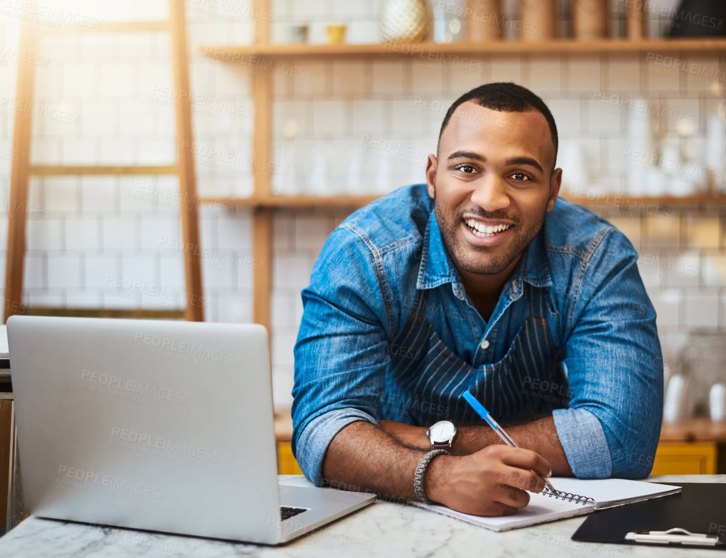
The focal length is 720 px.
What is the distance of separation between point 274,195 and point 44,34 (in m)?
1.14

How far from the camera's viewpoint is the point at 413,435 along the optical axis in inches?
52.3

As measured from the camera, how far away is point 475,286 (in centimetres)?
160

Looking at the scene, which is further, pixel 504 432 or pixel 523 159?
pixel 523 159

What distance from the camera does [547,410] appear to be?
1.65 meters

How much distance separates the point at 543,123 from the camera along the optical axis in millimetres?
1475

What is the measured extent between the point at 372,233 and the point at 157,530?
2.50 ft

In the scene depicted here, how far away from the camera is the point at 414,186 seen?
1.73 metres

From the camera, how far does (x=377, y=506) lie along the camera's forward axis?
1.08m

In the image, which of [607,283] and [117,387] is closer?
[117,387]

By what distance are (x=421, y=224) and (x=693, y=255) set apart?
1.90 m

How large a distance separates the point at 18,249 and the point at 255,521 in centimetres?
237

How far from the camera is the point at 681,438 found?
2.55 m

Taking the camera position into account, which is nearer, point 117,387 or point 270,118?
point 117,387

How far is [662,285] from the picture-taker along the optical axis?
3040mm

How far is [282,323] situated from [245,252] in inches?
13.8

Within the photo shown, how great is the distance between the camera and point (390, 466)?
1112 mm

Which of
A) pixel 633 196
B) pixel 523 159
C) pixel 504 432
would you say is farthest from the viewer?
pixel 633 196

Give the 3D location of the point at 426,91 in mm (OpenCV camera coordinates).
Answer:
(268, -794, 3029)

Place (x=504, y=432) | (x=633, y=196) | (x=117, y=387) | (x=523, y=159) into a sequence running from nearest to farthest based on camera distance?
1. (x=117, y=387)
2. (x=504, y=432)
3. (x=523, y=159)
4. (x=633, y=196)

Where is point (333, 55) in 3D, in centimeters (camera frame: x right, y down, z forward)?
(-12, -91, 290)

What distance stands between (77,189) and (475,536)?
274 centimetres

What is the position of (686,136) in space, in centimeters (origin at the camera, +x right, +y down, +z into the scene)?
(134, -59, 297)
